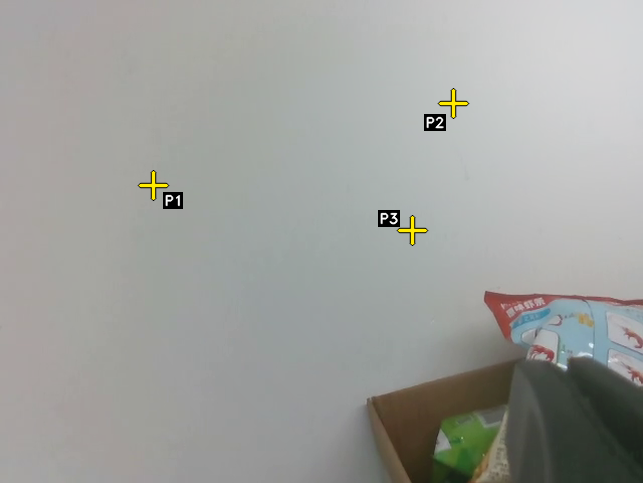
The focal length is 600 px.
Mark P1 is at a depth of 54.1 cm.
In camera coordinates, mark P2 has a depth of 55.7 cm.
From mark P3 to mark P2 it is 12.2 cm.
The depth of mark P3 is 57.4 cm.
